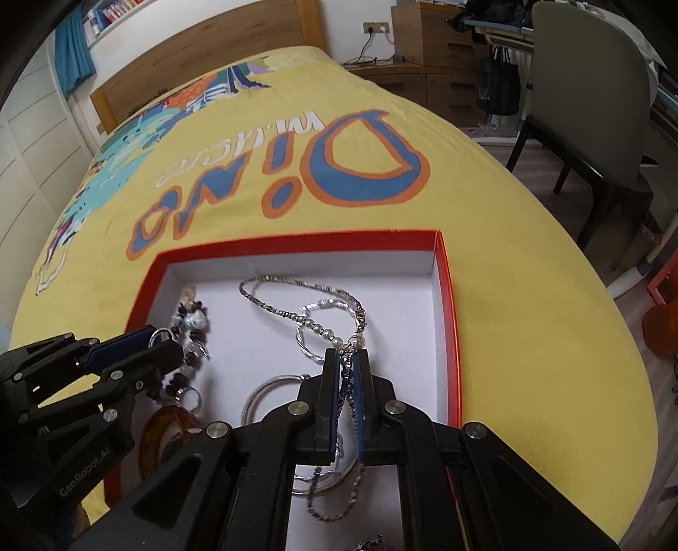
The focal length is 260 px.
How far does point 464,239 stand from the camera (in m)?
0.175

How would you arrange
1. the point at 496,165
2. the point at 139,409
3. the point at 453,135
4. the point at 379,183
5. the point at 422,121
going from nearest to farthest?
1. the point at 139,409
2. the point at 379,183
3. the point at 496,165
4. the point at 453,135
5. the point at 422,121

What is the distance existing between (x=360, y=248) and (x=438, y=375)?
0.082m

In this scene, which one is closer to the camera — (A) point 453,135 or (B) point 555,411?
(B) point 555,411

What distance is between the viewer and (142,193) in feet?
1.040

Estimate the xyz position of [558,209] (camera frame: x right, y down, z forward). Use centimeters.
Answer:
(96.4, -36.3, 84.7)

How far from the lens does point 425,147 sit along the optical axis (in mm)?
258

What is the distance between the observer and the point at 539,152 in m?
1.111

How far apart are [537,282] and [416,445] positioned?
0.155m

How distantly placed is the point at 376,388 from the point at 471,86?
174.3 centimetres

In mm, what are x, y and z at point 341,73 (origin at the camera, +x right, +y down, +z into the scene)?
(-12, -722, 657)

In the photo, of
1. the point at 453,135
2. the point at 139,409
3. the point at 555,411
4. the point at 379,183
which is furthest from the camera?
the point at 453,135

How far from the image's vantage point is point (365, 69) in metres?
1.008

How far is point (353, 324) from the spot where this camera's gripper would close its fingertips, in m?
0.028

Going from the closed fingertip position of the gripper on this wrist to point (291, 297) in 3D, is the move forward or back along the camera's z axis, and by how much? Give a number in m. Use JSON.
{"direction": "forward", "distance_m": 0.038}

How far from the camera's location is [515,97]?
913mm

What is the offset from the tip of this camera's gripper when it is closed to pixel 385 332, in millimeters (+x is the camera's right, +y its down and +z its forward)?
(22, -12, 17)

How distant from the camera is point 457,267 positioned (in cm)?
16.3

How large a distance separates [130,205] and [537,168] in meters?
1.645

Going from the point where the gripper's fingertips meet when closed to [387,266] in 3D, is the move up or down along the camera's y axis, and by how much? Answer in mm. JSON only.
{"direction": "up", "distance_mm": 50}

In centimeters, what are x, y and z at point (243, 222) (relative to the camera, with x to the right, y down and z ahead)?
(-8.9, -5.9, 21.2)

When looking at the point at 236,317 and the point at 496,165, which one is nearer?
the point at 236,317

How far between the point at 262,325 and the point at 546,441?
0.189 meters

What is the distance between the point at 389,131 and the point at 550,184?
4.051 feet

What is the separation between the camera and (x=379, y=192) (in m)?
0.210

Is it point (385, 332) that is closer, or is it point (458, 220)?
point (385, 332)

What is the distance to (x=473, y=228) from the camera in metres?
0.181
